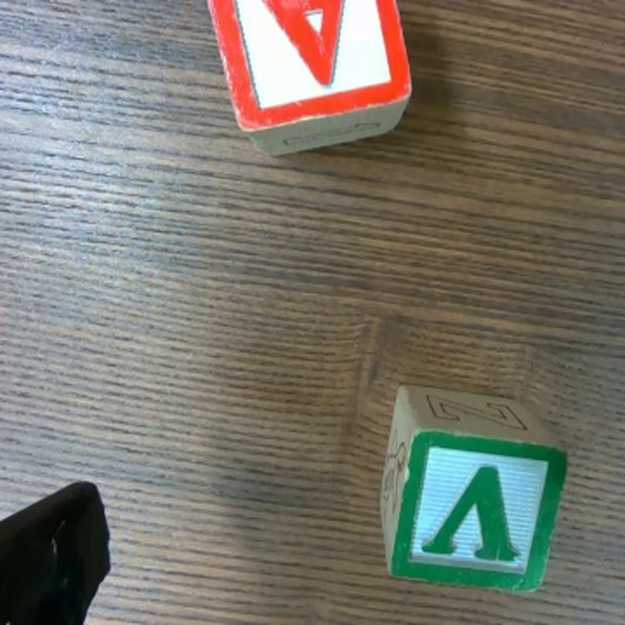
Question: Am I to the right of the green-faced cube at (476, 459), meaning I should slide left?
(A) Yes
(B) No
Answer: (B)

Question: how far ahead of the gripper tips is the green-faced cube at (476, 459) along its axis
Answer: 0.9 centimetres

